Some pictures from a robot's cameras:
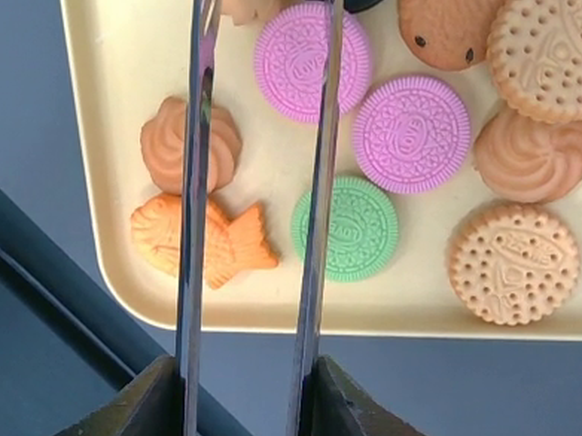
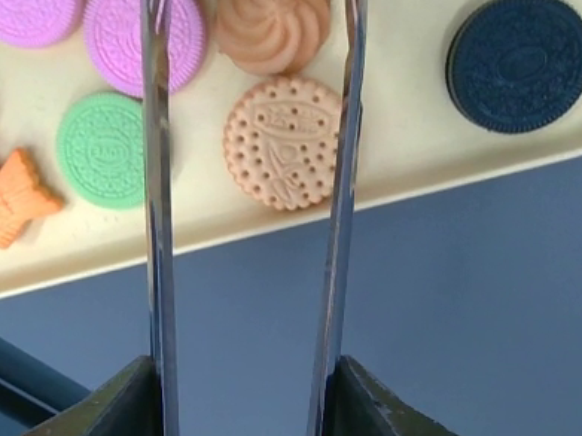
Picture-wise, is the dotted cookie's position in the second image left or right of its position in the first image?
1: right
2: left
2: left

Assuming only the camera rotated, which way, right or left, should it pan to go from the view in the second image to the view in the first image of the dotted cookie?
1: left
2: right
1: left

